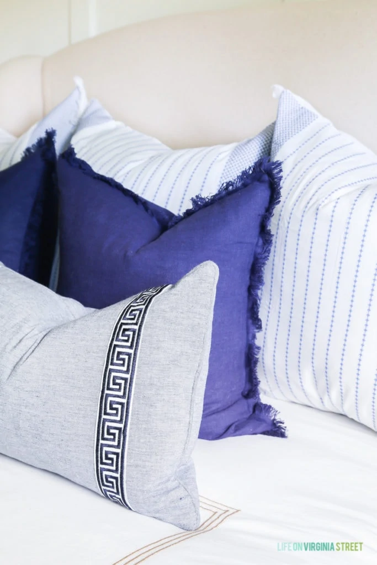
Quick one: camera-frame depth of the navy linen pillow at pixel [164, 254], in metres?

1.468

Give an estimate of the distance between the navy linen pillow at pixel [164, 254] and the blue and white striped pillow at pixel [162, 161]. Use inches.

13.2

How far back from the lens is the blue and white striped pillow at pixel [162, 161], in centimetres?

174.3

